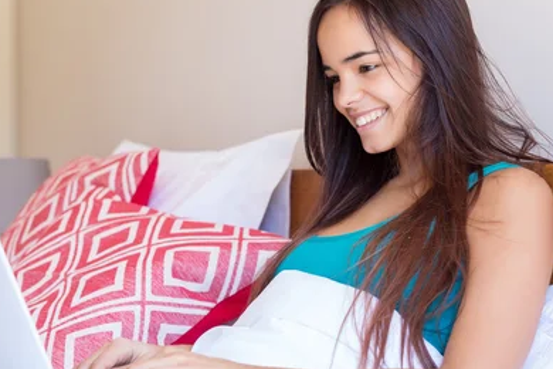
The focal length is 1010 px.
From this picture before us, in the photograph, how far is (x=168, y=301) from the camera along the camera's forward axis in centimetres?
170

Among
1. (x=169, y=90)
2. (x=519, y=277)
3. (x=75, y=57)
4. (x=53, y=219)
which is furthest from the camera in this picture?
(x=75, y=57)

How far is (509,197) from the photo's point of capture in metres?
1.35

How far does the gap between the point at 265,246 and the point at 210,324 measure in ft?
0.61

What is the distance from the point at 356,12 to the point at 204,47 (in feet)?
3.84

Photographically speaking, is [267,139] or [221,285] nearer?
[221,285]

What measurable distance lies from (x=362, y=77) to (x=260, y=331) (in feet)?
1.40

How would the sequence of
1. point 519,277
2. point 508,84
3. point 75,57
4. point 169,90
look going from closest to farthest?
point 519,277 < point 508,84 < point 169,90 < point 75,57

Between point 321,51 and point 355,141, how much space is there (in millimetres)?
202

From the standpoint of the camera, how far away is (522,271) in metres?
1.27

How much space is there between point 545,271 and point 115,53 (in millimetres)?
2056

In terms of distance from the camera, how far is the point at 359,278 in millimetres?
1447

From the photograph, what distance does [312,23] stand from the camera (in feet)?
5.35

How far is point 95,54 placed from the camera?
322 cm

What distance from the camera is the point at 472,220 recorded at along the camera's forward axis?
136 cm

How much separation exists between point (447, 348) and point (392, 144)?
391 mm

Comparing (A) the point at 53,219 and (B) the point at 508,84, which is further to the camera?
(A) the point at 53,219

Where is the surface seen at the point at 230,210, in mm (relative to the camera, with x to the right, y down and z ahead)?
(-96, 55, 2118)

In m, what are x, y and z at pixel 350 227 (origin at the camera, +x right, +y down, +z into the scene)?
(0.12, 0.07, 1.65)

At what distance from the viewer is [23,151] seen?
3.81 metres

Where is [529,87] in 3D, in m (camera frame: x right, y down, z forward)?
(0.43, -0.16, 1.73)

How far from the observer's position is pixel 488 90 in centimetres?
167

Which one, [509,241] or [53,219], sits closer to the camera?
[509,241]
